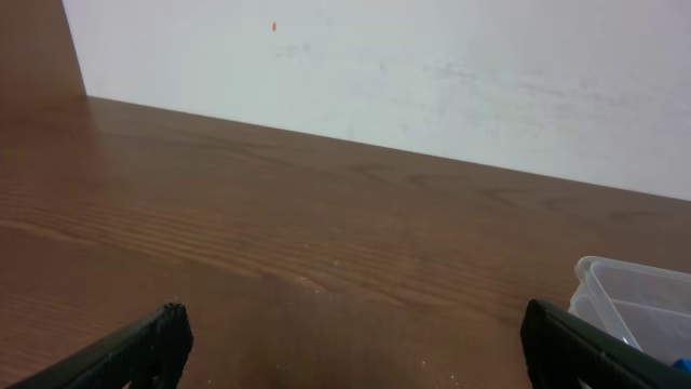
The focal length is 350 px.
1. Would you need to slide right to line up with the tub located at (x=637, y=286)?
Yes
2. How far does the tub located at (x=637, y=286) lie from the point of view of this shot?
25.3 centimeters
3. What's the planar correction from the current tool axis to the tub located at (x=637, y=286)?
21.1 centimeters to the right, then 9.9 centimeters down
